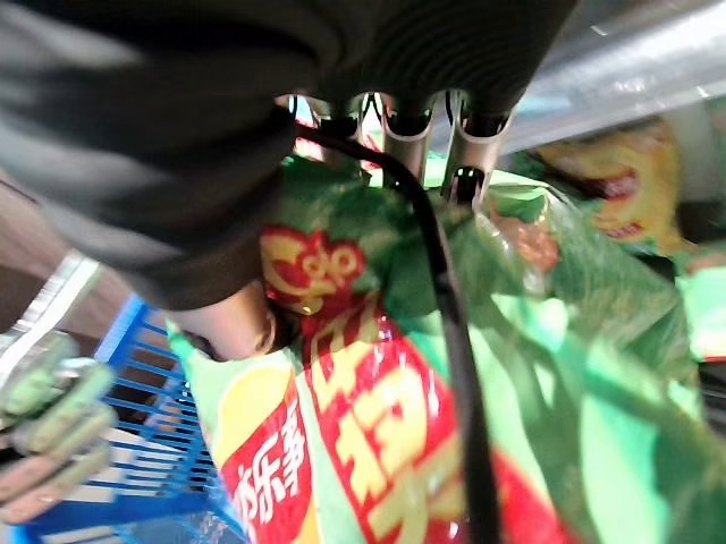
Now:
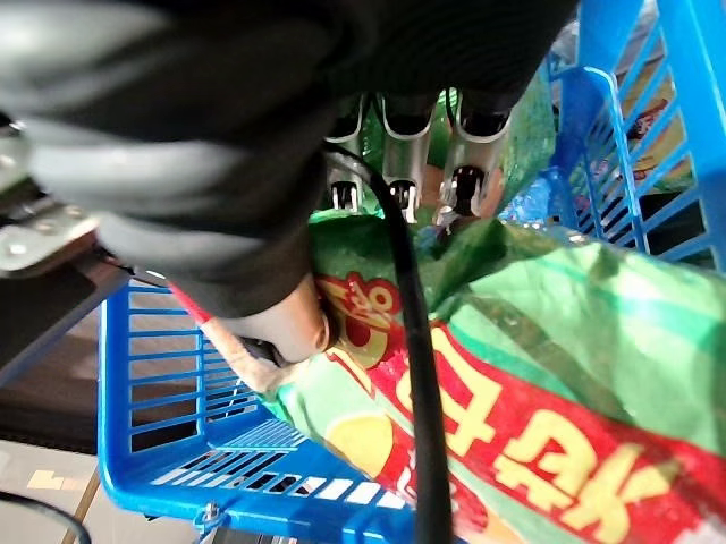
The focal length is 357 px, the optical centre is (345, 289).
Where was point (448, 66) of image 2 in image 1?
on the gripper
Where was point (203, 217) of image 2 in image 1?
on the gripper
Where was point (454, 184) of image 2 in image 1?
on the gripper
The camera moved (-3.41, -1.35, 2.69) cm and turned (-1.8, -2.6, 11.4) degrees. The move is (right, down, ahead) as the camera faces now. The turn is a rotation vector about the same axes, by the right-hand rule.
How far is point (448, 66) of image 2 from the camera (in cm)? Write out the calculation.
In image 1: it moves with the camera, so can't triangulate
Depth ≈ 6.8 cm
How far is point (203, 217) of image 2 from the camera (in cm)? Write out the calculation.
In image 1: it moves with the camera, so can't triangulate
Depth ≈ 5.8 cm
